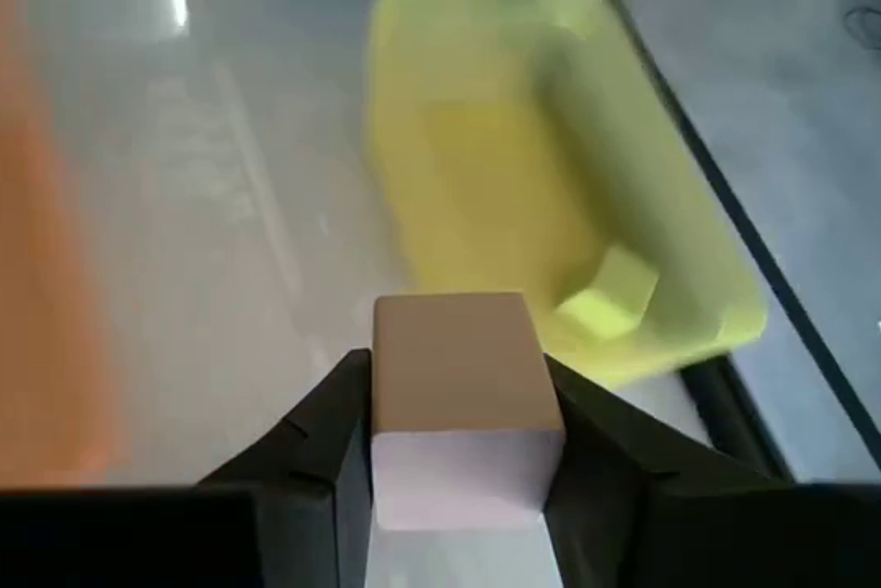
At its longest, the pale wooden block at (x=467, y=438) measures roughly 4.1 cm.
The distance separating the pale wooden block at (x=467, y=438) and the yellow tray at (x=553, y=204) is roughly 22.8 cm.
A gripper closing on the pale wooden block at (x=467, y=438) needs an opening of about 2.8 cm.
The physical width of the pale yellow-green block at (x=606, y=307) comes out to 4.0 cm.
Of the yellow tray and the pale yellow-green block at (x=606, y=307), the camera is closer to the pale yellow-green block.
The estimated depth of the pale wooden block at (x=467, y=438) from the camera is 7.9 cm.
